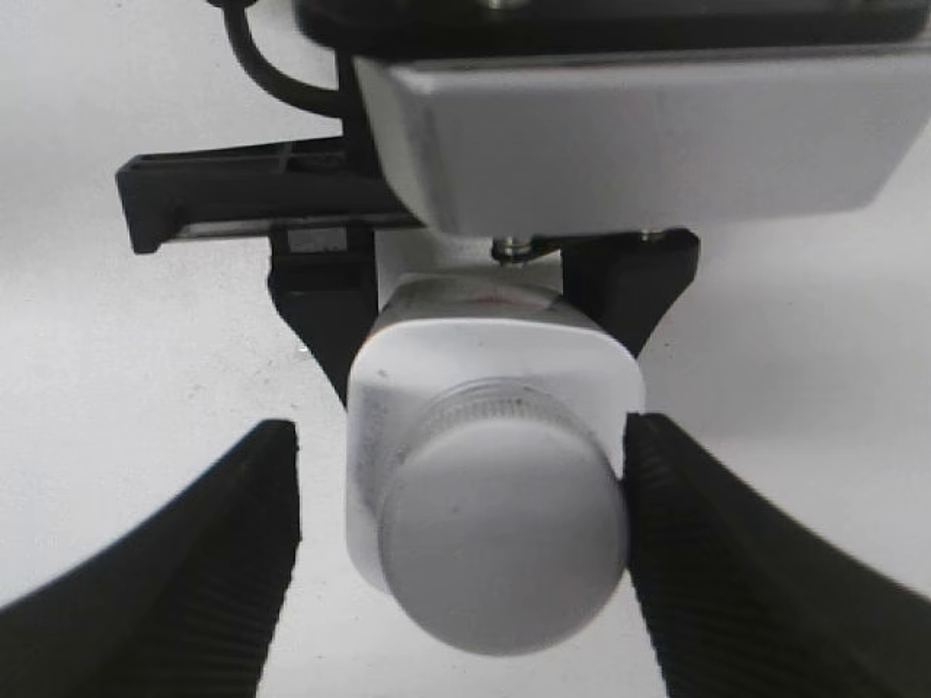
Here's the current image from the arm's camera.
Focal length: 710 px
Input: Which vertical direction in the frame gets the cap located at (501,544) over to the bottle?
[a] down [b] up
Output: [b]
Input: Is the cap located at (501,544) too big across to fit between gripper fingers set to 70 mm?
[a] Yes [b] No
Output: [b]
